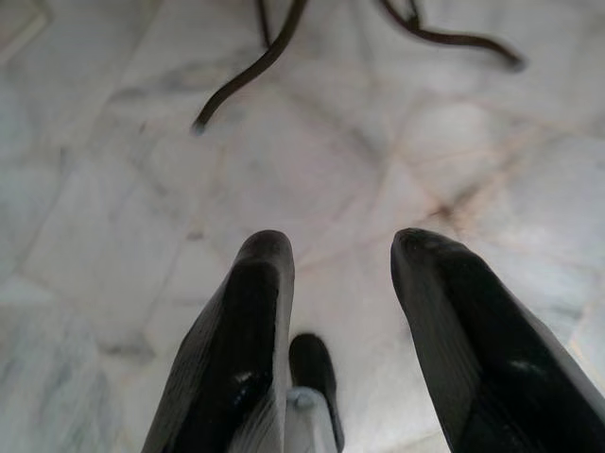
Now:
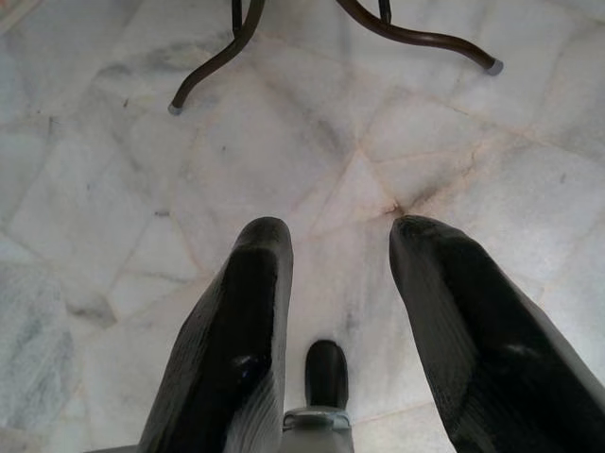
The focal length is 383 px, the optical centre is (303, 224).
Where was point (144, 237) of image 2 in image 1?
[177, 263]
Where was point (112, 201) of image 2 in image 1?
[137, 229]
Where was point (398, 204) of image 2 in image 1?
[442, 205]
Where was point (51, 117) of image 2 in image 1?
[61, 147]
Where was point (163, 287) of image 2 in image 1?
hidden
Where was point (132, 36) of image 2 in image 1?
[143, 59]
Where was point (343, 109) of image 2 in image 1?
[373, 115]
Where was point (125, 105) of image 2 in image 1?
[142, 129]
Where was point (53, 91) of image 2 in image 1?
[62, 120]
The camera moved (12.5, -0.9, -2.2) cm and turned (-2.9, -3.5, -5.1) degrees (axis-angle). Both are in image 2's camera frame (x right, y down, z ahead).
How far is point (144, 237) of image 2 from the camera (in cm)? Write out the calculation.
Same point in image 1: (177, 263)
Lens distortion: small
Corrected for the turn = (177, 263) rotated by (2.9, 3.5, 5.1) degrees = (201, 233)
Shift in x = 201 - 144 = 57 px
Pixels from centre = 201 - 303 = -102 px
Depth = (focal length * move right - pixels from centre * move ahead) / shift = (383 * 12.5 - (-102) * (-2.2)) / 57 = (4787.5 - 224.4) / 57 = 4563.1 / 57 = 80.1 cm
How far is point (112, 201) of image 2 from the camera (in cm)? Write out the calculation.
Same point in image 1: (137, 229)
Lens distortion: small
Corrected for the turn = (137, 229) rotated by (2.9, 3.5, 5.1) degrees = (165, 196)
Shift in x = 165 - 112 = 53 px
Pixels from centre = 165 - 303 = -138 px
Depth = (focal length * move right - pixels from centre * move ahead) / shift = (383 * 12.5 - (-138) * (-2.2)) / 53 = (4787.5 - 303.6) / 53 = 4483.9 / 53 = 84.6 cm
